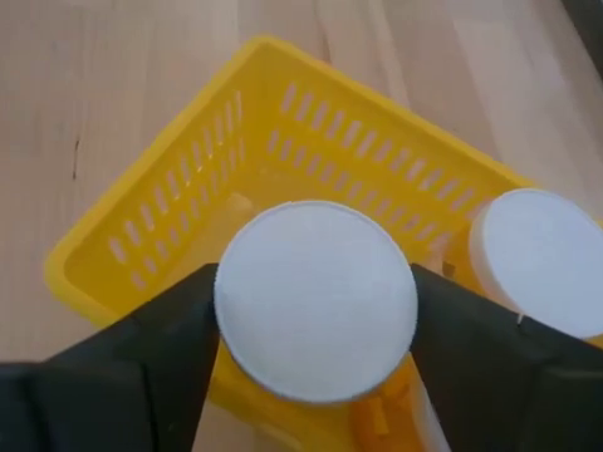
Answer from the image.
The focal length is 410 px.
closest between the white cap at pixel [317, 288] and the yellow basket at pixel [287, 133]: white cap
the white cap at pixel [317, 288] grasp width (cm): 4.4
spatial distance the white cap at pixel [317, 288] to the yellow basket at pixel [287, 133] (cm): 9.5
